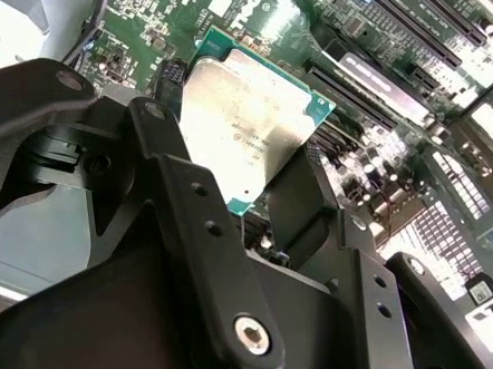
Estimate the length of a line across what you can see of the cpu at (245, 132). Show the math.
Physical size ≈ 4.7 cm
Opposite edges: (182, 91), (287, 160)
Size in pixels = √((287 − 182)² + (160 − 91)²) = 126 px
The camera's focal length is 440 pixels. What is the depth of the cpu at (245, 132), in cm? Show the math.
Depth = focal length × physical size / size in pixels = 440 × 4.7 / 126 = 16.4 cm
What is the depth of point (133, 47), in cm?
32.3
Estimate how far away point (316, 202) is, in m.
0.146
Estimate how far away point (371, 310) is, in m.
0.093
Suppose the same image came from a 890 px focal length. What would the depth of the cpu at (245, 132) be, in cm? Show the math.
Depth = focal length × physical size / size in pixels = 890 × 4.7 / 126 = 33.2 cm
